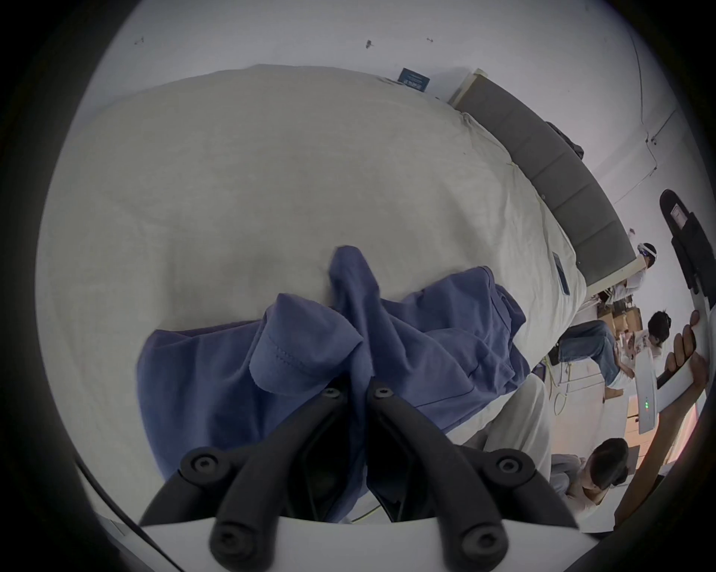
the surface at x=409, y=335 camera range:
163 mm
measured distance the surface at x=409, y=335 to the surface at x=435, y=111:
887 mm
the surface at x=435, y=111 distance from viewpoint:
602 mm
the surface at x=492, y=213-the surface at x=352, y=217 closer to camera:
the surface at x=352, y=217
